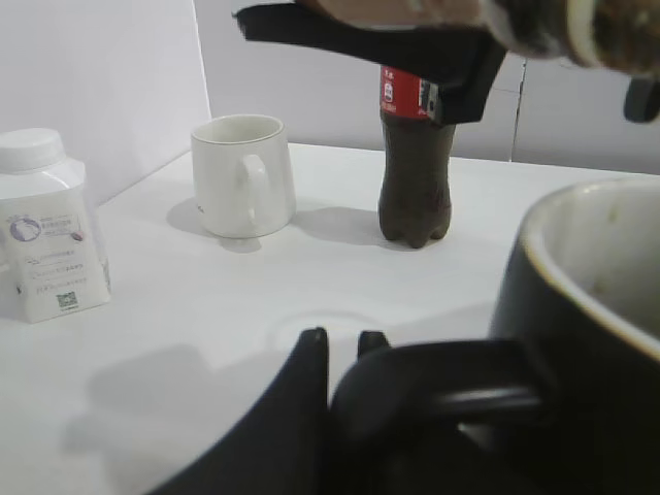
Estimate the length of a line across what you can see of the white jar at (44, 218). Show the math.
True span ≈ 12.5 cm
Edges: (23, 130), (68, 312)
Span in pixels = sqrt((68 - 23)^2 + (312 - 130)^2) = 187 px
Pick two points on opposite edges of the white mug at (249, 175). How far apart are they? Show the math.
True span ≈ 8.5 cm
Edges: (195, 182), (291, 170)
Span in pixels = sqrt((291 - 195)^2 + (182 - 170)^2) = 97 px
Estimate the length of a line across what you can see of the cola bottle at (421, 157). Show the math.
True span ≈ 4.8 cm
Edges: (387, 157), (447, 158)
Span in pixels = sqrt((447 - 387)^2 + (158 - 157)^2) = 60 px
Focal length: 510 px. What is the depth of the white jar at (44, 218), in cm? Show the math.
Distance = focal length * true span / span in pixels = 510 * 12.5 / 187 = 34.1 cm
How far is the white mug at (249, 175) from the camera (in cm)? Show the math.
Distance = focal length * true span / span in pixels = 510 * 8.5 / 97 = 44.7 cm
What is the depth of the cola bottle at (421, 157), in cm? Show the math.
Distance = focal length * true span / span in pixels = 510 * 4.8 / 60 = 40.8 cm
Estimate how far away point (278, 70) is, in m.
0.644
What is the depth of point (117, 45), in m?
0.517
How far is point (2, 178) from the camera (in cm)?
31.5
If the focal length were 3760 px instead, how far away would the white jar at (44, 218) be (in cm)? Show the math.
Distance = focal length * true span / span in pixels = 3760 * 12.5 / 187 = 251.3 cm
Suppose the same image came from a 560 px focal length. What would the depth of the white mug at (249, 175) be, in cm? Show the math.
Distance = focal length * true span / span in pixels = 560 * 8.5 / 97 = 49.1 cm
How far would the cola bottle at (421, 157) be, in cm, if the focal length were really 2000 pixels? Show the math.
Distance = focal length * true span / span in pixels = 2000 * 4.8 / 60 = 160.0 cm
